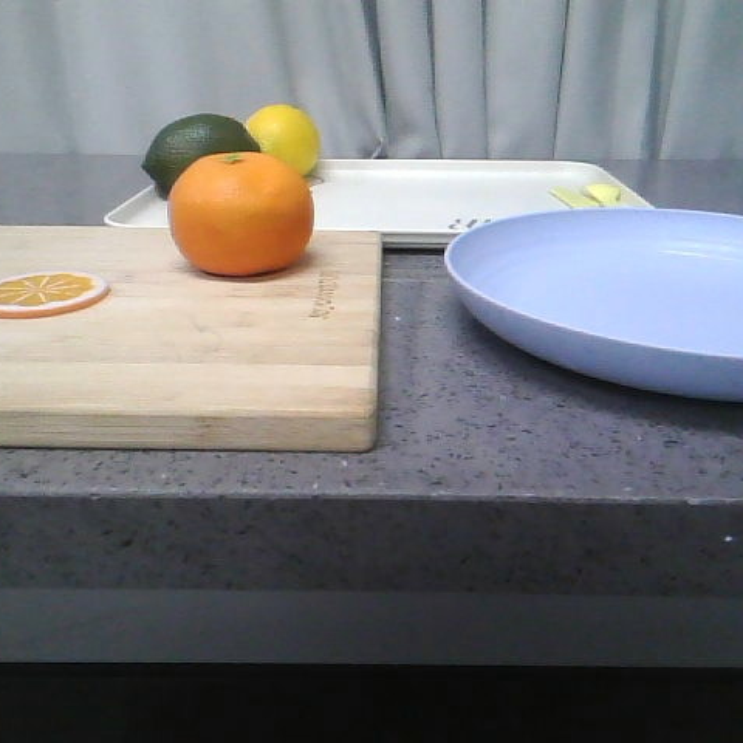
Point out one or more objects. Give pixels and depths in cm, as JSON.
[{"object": "orange fruit", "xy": [234, 214], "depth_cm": 36.2}, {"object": "grey curtain", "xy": [376, 79], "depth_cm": 80.1}, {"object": "dark green lime", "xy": [184, 141], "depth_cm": 58.4}, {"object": "yellow lemon", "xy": [282, 132], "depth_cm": 63.8}, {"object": "yellow plastic spoon", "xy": [604, 194], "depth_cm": 60.1}]
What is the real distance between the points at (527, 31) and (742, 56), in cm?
23.3
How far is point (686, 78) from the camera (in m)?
0.790
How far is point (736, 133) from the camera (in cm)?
82.4
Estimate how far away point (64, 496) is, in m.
0.245
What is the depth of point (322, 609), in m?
0.286
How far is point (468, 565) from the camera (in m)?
0.253
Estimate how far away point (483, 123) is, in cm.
81.5
